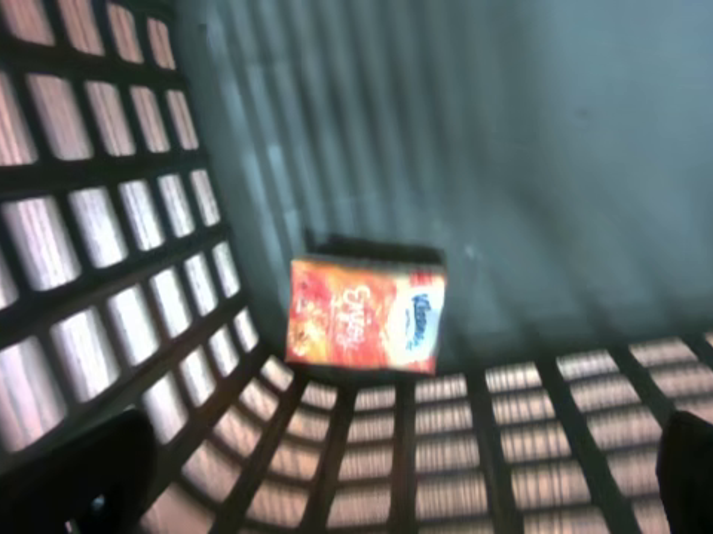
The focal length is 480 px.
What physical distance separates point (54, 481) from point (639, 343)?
24.3 centimetres

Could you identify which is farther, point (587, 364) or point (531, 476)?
point (587, 364)

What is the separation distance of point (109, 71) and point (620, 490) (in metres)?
0.24

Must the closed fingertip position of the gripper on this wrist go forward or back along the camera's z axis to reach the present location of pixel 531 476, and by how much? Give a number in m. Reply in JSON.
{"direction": "forward", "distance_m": 0.080}

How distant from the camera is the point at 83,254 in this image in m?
0.16

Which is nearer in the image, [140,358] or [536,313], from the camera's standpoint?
[140,358]

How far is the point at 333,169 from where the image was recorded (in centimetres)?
24.4

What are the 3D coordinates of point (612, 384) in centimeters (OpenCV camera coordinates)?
(11.6, 5.3, 20.8)

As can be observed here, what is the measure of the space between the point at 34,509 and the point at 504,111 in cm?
22.1

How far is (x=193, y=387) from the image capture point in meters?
0.20

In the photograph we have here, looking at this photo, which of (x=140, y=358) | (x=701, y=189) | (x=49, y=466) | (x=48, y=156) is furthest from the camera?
(x=701, y=189)

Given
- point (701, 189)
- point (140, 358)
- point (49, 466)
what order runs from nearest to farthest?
point (49, 466) → point (140, 358) → point (701, 189)

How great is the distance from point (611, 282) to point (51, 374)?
23.7 cm

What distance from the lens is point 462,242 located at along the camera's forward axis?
0.797 ft

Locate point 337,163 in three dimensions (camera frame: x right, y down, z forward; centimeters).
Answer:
(-0.9, -5.1, 24.2)

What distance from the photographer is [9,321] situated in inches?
5.19

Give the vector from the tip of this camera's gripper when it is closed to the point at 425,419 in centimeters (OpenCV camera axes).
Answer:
(2.5, 3.6, 12.6)

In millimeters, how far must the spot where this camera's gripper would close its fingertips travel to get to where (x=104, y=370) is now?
107

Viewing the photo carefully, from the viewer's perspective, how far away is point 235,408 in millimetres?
214

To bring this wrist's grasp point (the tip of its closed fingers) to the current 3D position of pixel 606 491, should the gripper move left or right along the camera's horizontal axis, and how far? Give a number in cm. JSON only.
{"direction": "right", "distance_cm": 8.0}

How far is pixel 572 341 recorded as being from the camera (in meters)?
0.24

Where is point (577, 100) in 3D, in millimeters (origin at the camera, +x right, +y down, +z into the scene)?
(104, -79, 219)

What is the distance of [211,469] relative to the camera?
0.19 meters

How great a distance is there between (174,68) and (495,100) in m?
0.15

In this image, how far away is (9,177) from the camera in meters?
0.14

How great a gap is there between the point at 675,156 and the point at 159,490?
0.851 feet

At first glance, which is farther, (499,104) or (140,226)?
(499,104)
